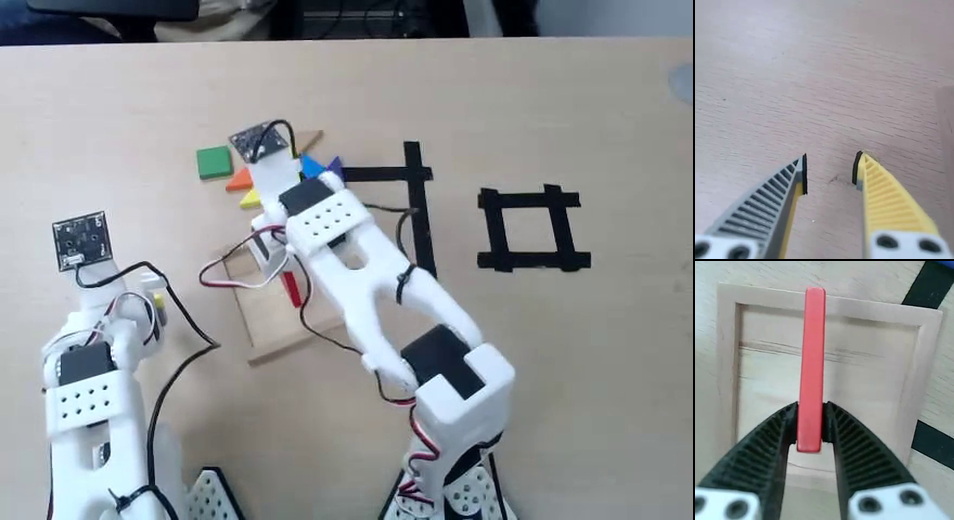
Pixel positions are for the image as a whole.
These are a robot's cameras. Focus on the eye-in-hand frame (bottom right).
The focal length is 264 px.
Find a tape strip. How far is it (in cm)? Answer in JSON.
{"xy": [935, 272], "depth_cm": 14.2}
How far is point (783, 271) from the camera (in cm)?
14.9
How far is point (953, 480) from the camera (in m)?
0.18
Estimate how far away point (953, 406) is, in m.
0.16
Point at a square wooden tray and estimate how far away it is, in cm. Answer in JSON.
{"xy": [729, 363], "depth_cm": 16.5}
